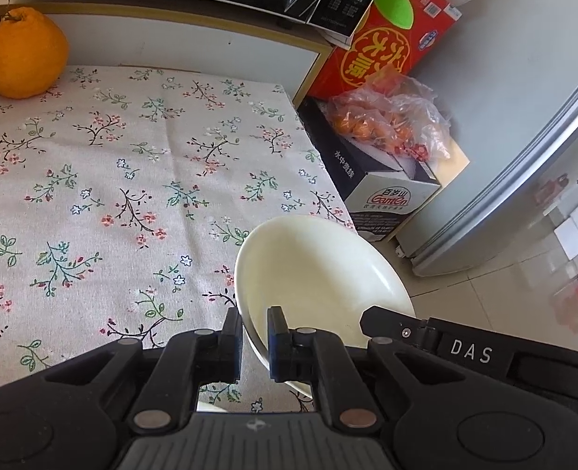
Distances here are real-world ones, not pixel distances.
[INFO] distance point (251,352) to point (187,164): 186 mm
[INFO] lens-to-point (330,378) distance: 77 mm
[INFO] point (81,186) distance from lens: 257 mm
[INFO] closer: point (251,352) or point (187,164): point (251,352)
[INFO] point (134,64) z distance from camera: 395 mm
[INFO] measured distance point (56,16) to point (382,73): 621 mm
